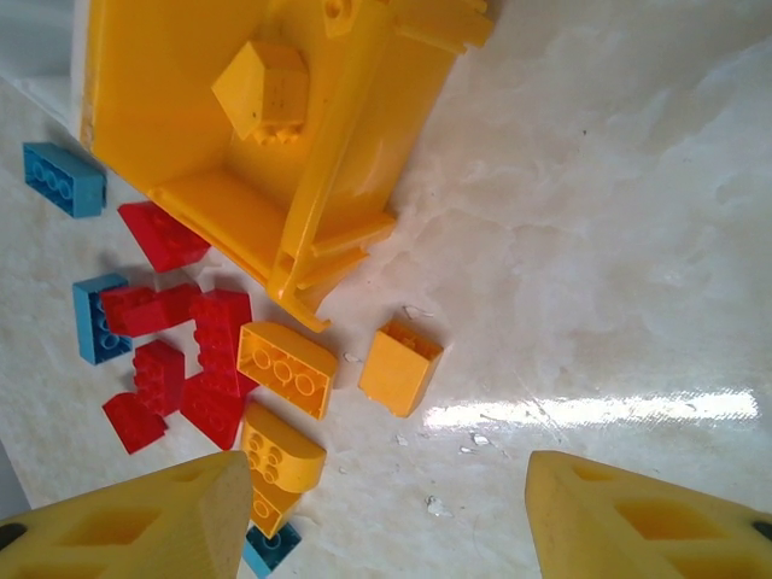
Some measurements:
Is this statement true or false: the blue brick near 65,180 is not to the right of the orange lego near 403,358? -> true
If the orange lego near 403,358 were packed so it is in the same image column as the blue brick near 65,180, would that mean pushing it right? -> no
